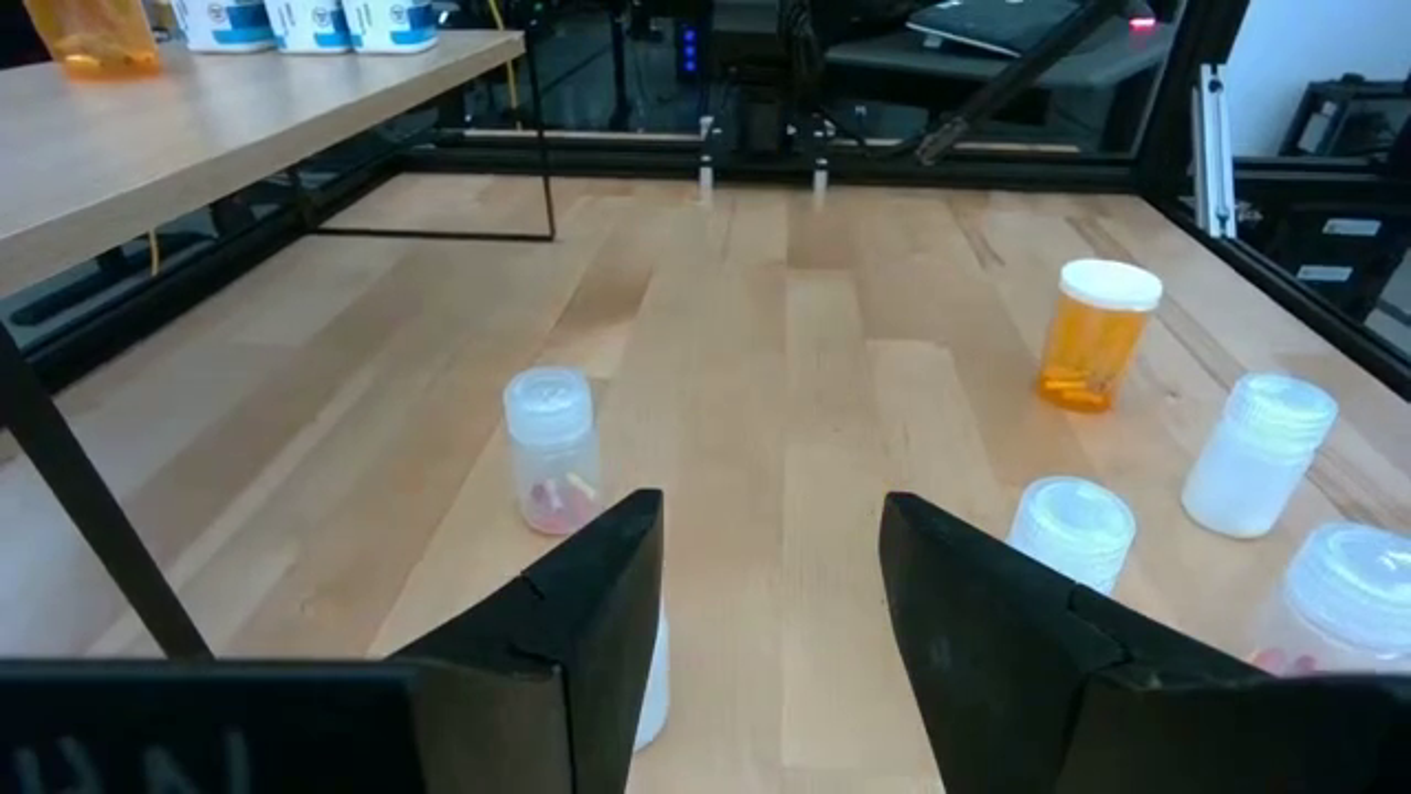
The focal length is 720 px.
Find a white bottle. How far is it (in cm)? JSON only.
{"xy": [1282, 411], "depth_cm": 25.9}
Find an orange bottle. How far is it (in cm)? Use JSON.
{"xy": [1110, 298], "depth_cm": 33.0}
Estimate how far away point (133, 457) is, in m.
0.328
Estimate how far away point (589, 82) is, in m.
3.276
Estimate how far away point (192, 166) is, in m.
0.210
